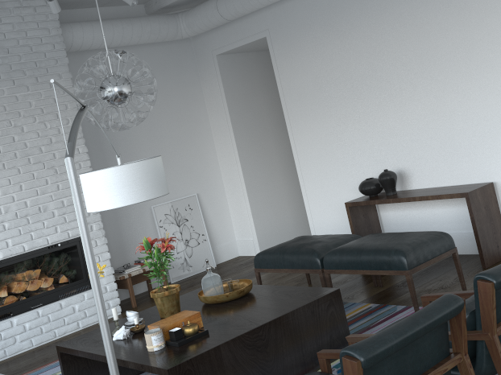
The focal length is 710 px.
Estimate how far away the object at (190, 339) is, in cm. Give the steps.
Opposite edges: (168, 346), (209, 333)
Real size ≈ 24.6 cm
Size in the image = √((209 − 168)² + (346 − 333)²) = 43 px
Distance = focal length × real size ÷ size in the image = 710 × 24.6 ÷ 43 = 406.2 cm
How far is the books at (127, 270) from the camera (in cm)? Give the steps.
Opposite edges: (114, 272), (141, 267)
Real size ≈ 27.8 cm
Size in the image = √((141 − 114)² + (272 − 267)²) = 27 px
Distance = focal length × real size ÷ size in the image = 710 × 27.8 ÷ 27 = 731.0 cm
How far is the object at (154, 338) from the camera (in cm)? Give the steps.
Opposite edges: (154, 327), (154, 351)
Real size ≈ 13.7 cm
Size in the image = 351 − 327 = 24 px
Distance = focal length × real size ÷ size in the image = 710 × 13.7 ÷ 24 = 405.3 cm
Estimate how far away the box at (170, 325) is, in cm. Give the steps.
Opposite edges: (148, 328), (200, 312)
Real size ≈ 32.5 cm
Size in the image = √((200 − 148)² + (328 − 312)²) = 54 px
Distance = focal length × real size ÷ size in the image = 710 × 32.5 ÷ 54 = 427.3 cm
